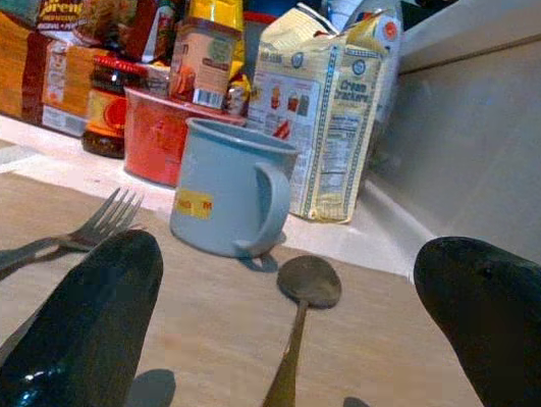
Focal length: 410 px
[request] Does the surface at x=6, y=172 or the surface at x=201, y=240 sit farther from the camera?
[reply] the surface at x=6, y=172
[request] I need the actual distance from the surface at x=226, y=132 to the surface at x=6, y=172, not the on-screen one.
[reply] about 17.5 cm
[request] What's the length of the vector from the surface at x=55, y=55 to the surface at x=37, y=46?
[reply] about 2.5 cm
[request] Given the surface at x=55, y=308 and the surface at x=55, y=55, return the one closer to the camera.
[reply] the surface at x=55, y=308
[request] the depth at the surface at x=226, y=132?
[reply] about 32.4 cm
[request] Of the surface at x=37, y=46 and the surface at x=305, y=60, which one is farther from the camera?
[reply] the surface at x=37, y=46
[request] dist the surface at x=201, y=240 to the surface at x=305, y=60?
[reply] about 22.5 cm
